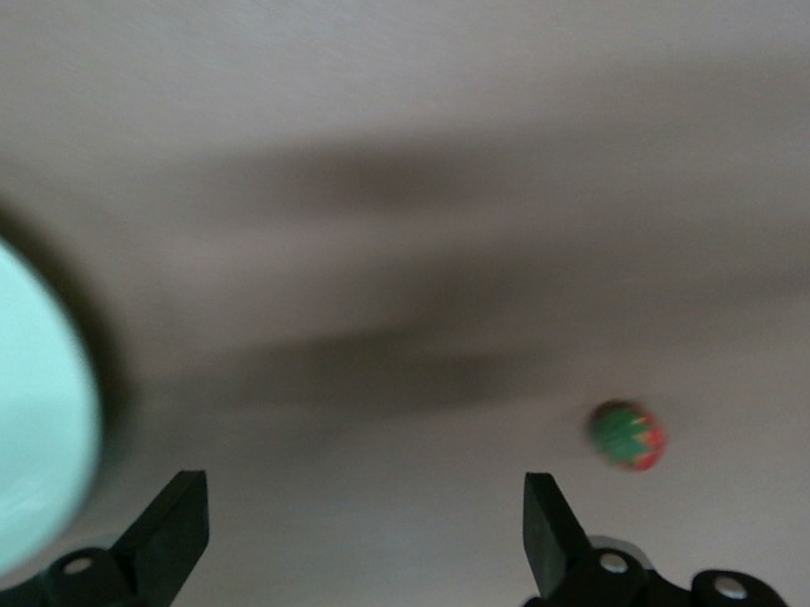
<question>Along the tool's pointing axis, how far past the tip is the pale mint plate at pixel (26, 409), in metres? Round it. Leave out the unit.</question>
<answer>0.07</answer>
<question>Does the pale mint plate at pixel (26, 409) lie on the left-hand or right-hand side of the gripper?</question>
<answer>left</answer>
